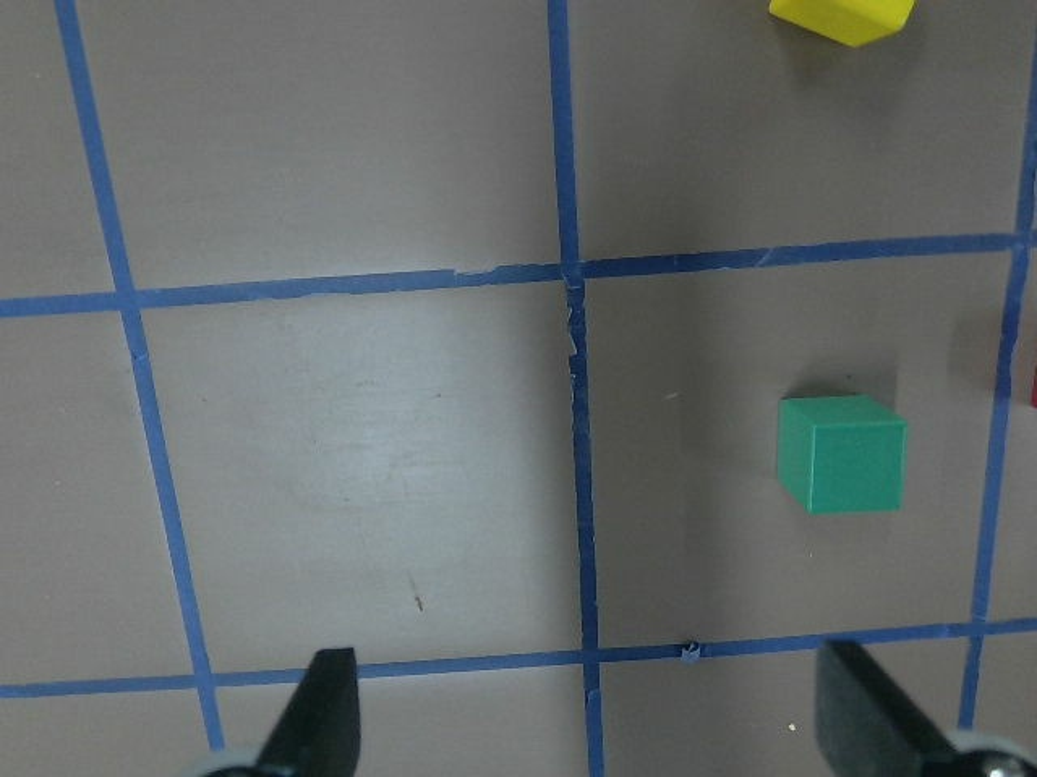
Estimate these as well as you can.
**Quick one: is the green block under 0.1 m wide?
[A] Yes [B] No**
[A] Yes

